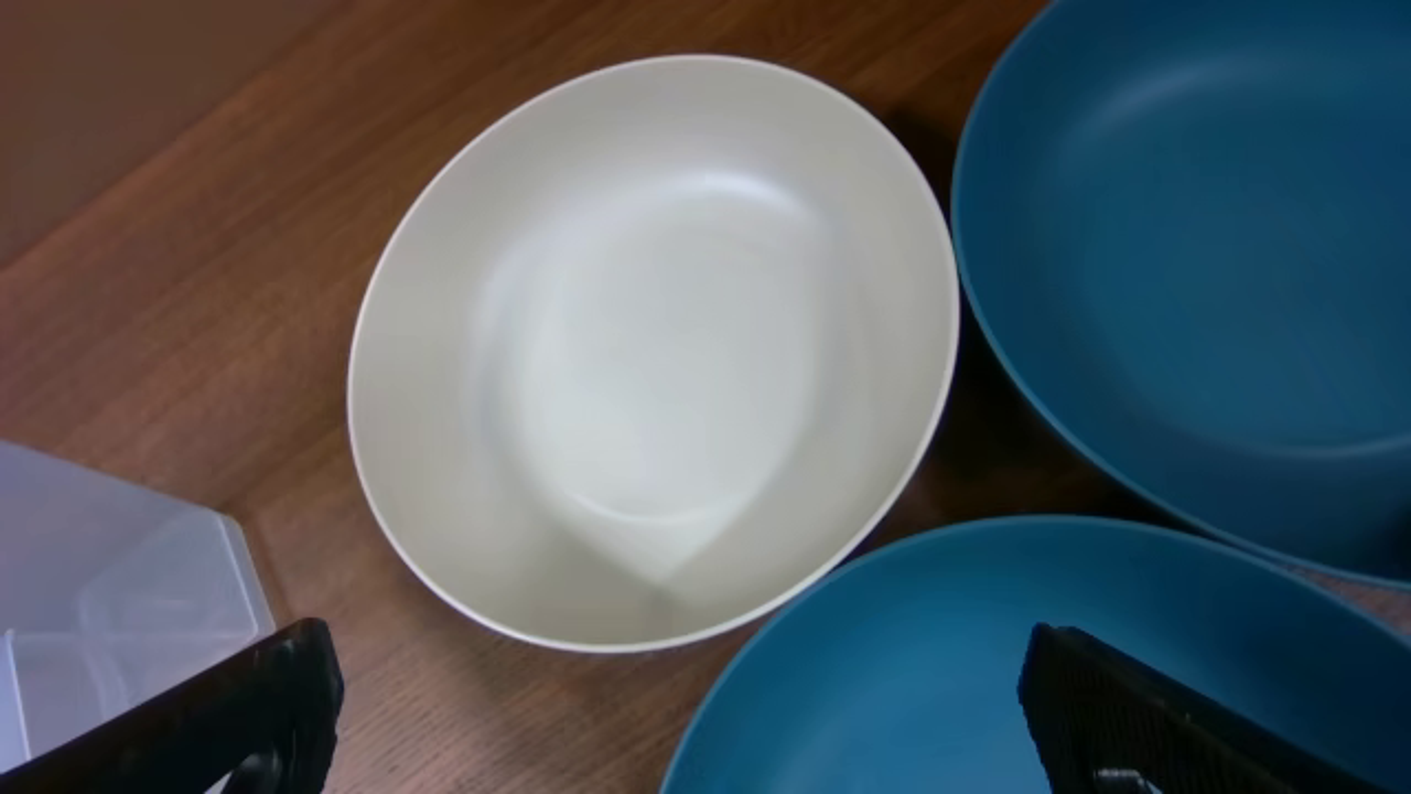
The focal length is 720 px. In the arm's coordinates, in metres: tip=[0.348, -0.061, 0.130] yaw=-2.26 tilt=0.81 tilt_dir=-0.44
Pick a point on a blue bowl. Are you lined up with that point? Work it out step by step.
Blue bowl: at (1182, 197)
Spot straight below the gripper: (798, 657)
Error right in the image ≈ 0.133 m
Error up in the image ≈ 0.148 m
Image right, in the arm's axes = (cos(yaw), sin(yaw)) = (cos(-2.26), sin(-2.26)) = (-0.636, -0.772)
Image up, in the arm's axes = (-sin(yaw), cos(yaw)) = (0.772, -0.636)
Move = error right * image right + error up * image up = 0.133 * (-0.636, -0.772) + 0.148 * (0.772, -0.636) = (0.030, -0.197) m
Goal = tip + move = (0.348, -0.061) + (0.030, -0.197) = (0.378, -0.258) m
Length of the move = sqrt(0.030^2 + (-0.197)^2) = 0.199 m
Lined up (within 0.02 m)? 0.199 >= 0.02, so no
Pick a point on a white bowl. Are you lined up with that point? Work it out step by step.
White bowl: at (658, 323)
Spot straight below the gripper: (798, 657)
Error right in the image ≈ -0.054 m
Error up in the image ≈ 0.122 m
Image right, in the arm's axes = (cos(yaw), sin(yaw)) = (cos(-2.26), sin(-2.26)) = (-0.636, -0.772)
Image up, in the arm's axes = (-sin(yaw), cos(yaw)) = (0.772, -0.636)
Move = error right * image right + error up * image up = -0.054 * (-0.636, -0.772) + 0.122 * (0.772, -0.636) = (0.129, -0.036) m
Goal = tip + move = (0.348, -0.061) + (0.129, -0.036) = (0.477, -0.097) m
Length of the move = sqrt(0.129^2 + (-0.036)^2) = 0.134 m
Lined up (within 0.02 m)? 0.134 >= 0.02, so no
